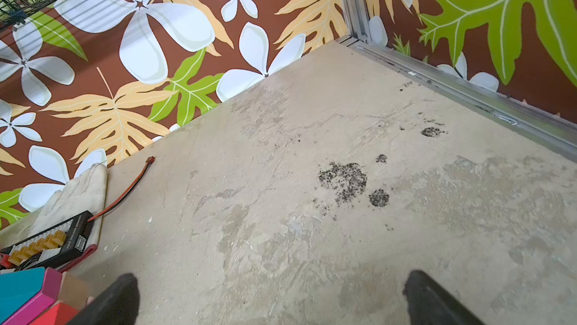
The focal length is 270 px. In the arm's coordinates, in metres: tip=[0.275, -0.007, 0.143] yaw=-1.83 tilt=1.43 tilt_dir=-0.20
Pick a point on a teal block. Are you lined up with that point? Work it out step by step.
Teal block: at (5, 291)
Spot straight below the gripper: below the image
Error right in the image ~ -0.246 m
Error up in the image ~ 0.063 m
Image right, in the arm's axes = (cos(yaw), sin(yaw)) = (cos(-1.83), sin(-1.83)) = (-0.256, -0.967)
Image up, in the arm's axes = (-sin(yaw), cos(yaw)) = (0.967, -0.256)
Move = error right * image right + error up * image up = -0.246 * (-0.256, -0.967) + 0.063 * (0.967, -0.256) = (0.124, 0.222) m
Goal = tip + move = (0.275, -0.007) + (0.124, 0.222) = (0.399, 0.215) m
Distance to move = sqrt(0.124**2 + 0.222**2) = 0.254 m
Lined up (within 0.02 m)? 0.254 >= 0.02, so no
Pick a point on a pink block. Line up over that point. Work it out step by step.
Pink block: at (42, 301)
Spot straight below the gripper: below the image
Error right in the image ~ -0.229 m
Error up in the image ~ 0.060 m
Image right, in the arm's axes = (cos(yaw), sin(yaw)) = (cos(-1.83), sin(-1.83)) = (-0.256, -0.967)
Image up, in the arm's axes = (-sin(yaw), cos(yaw)) = (0.967, -0.256)
Move = error right * image right + error up * image up = -0.229 * (-0.256, -0.967) + 0.060 * (0.967, -0.256) = (0.117, 0.206) m
Goal = tip + move = (0.275, -0.007) + (0.117, 0.206) = (0.392, 0.199) m
Distance to move = sqrt(0.117**2 + 0.206**2) = 0.237 m
Already lined up (within 0.02 m)? 0.237 >= 0.02, so no
